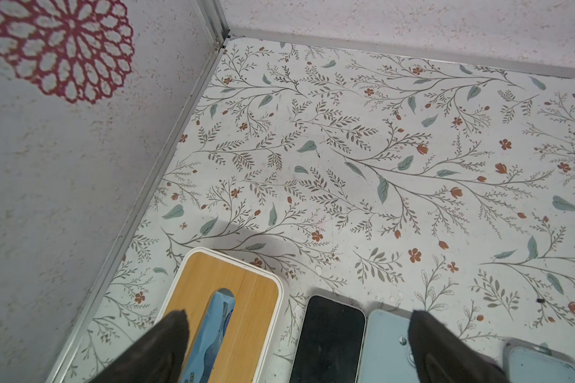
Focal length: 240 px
the pale blue-grey phone case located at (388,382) horizontal offset from tool tip (m):
0.093 to the right
the pale blue-grey phone case vertical alignment error from the gripper's centerline, hand camera (m):
0.204 down
remaining end effector advance to the pale blue-grey phone case (m):
0.078
